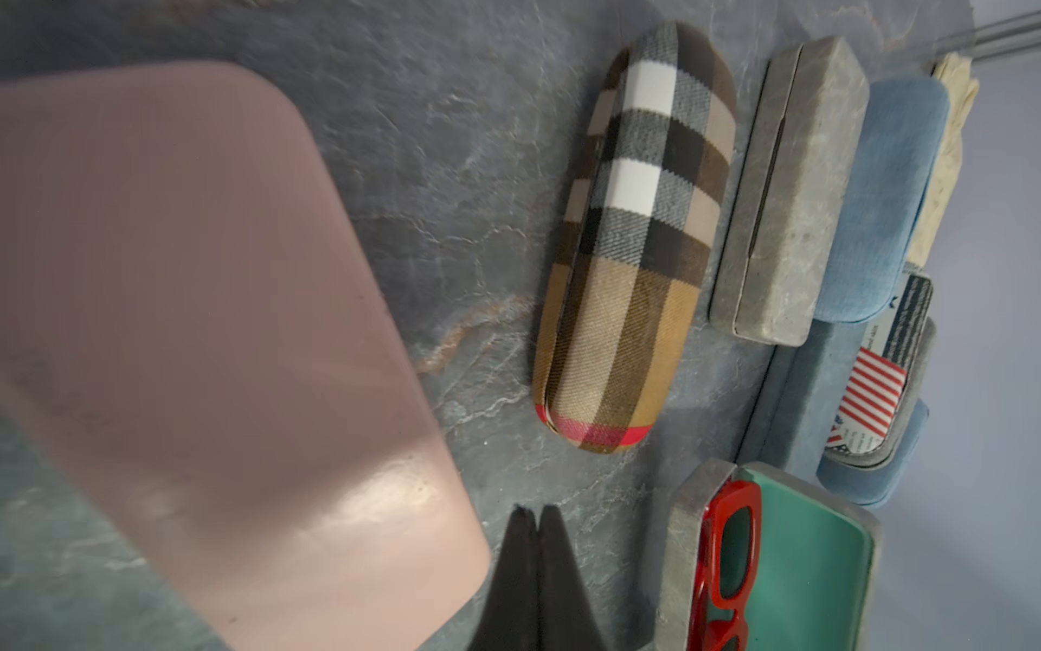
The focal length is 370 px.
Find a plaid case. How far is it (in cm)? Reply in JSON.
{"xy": [641, 215], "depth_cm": 13.0}
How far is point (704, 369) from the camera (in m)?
0.241
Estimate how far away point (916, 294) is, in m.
0.291
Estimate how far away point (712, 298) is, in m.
0.233
